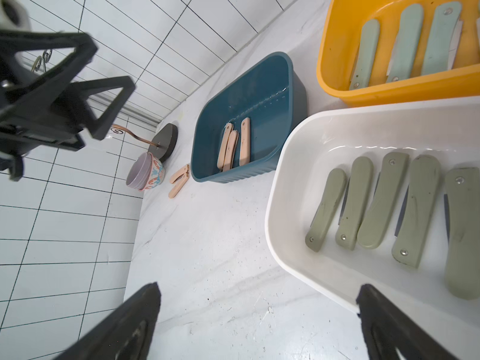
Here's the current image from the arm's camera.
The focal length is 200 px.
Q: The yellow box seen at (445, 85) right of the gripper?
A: Yes.
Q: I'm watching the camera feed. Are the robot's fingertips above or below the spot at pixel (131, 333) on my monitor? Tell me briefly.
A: In the picture, the robot's fingertips are above the spot at pixel (131, 333).
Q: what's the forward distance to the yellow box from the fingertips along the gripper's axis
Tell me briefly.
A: The yellow box: 4.5 in.
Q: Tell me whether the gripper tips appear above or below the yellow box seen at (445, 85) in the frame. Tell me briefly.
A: The gripper tips appear below the yellow box seen at (445, 85) in the frame.
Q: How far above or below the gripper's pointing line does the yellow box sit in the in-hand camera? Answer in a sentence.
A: The yellow box is 3.1 in up.
